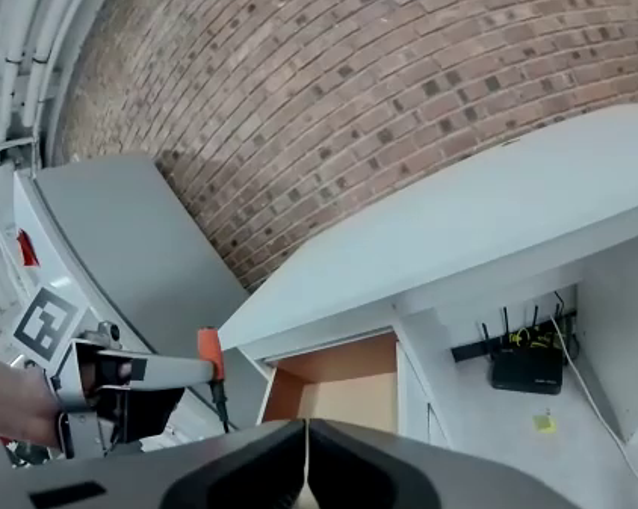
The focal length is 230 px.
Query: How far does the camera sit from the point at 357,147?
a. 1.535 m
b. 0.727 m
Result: b
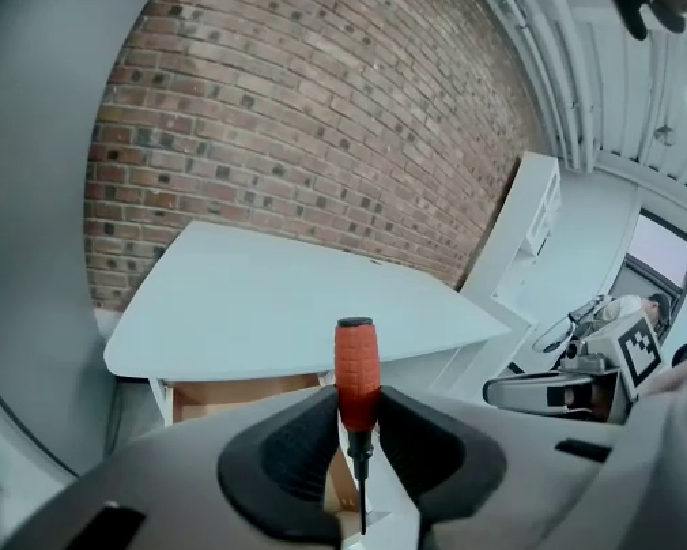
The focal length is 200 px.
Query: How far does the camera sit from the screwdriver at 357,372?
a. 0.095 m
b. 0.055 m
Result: a
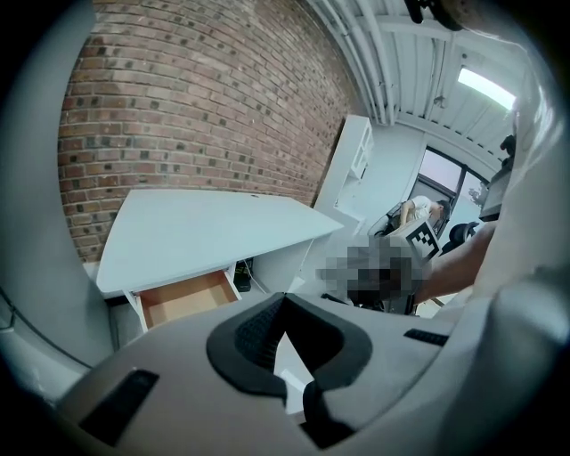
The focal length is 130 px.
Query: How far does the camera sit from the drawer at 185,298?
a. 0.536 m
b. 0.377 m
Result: b
